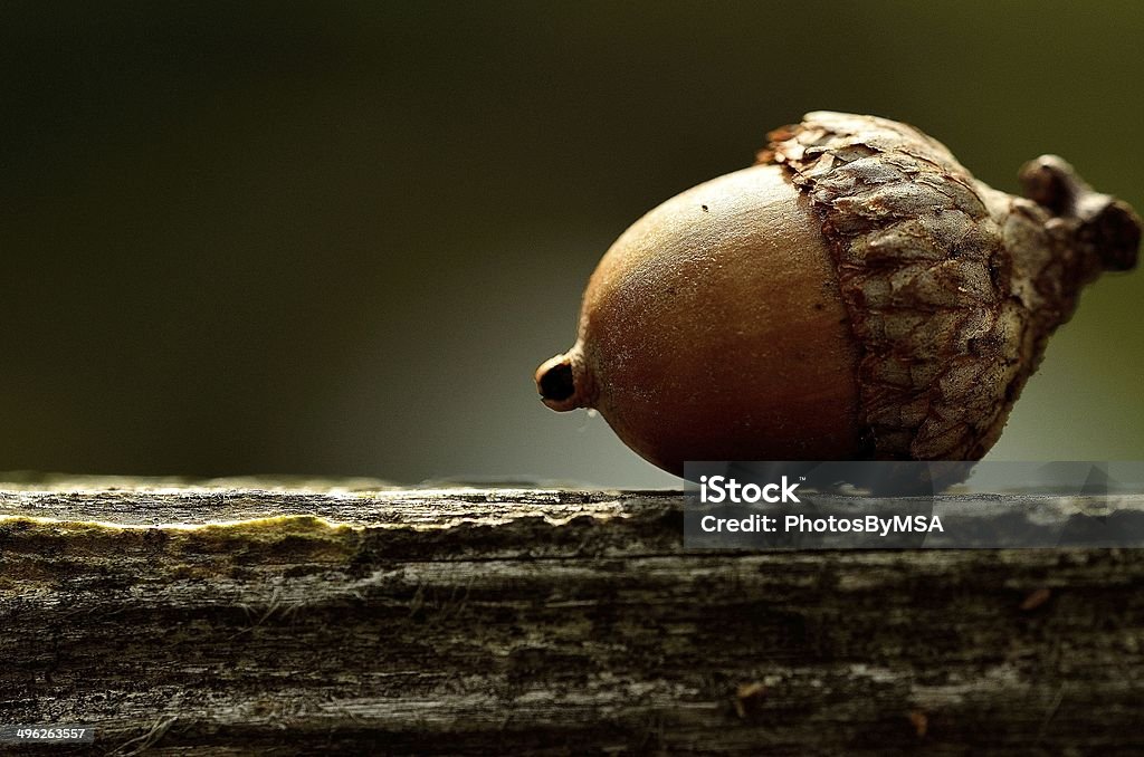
<question>Please report the distance between the lens and the acorn.
a. 6.1cm
b. 8.6cm</question>
<answer>a</answer>
<question>Please report the distance between the lens and the surface at <155, 642>.
a. 5.8cm
b. 3.0cm</question>
<answer>a</answer>
<question>Please report the distance between the lens and the surface at <817, 201>.
a. 12.7cm
b. 6.2cm
c. 26.0cm</question>
<answer>b</answer>
<question>Please report the distance between the lens and the surface at <274, 626>.
a. 5.8cm
b. 10.0cm
c. 17.2cm</question>
<answer>a</answer>
